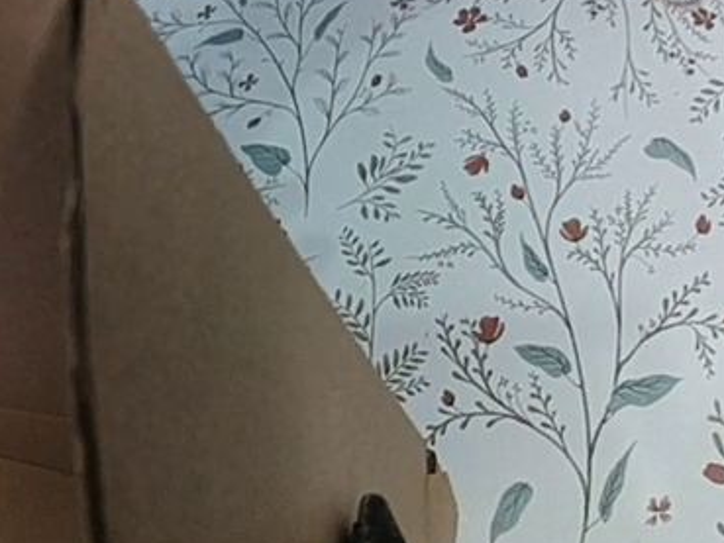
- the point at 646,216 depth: 26.9cm
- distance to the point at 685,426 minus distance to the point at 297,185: -10.2cm
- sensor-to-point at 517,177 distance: 29.6cm
